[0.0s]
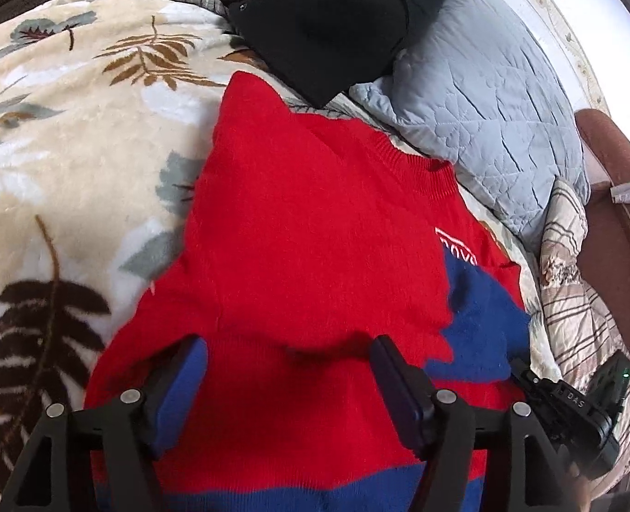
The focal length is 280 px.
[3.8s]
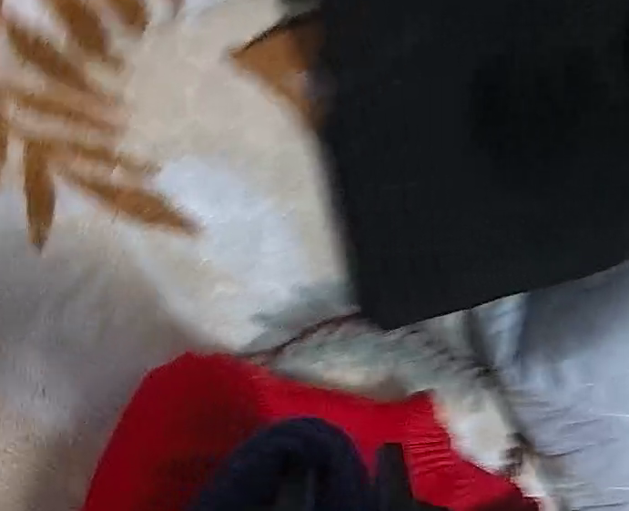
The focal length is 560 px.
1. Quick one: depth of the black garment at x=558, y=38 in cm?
19.8 cm
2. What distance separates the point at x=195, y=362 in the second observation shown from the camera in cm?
13.7 cm
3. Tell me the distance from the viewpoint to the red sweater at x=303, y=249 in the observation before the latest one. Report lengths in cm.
13.2 cm
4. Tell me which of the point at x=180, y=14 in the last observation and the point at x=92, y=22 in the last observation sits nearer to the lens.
The point at x=92, y=22 in the last observation
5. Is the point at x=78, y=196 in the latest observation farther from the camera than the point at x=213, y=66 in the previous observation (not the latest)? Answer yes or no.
No
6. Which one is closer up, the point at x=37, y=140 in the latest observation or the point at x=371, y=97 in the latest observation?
The point at x=37, y=140 in the latest observation
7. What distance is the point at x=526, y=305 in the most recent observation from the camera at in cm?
32.3 cm
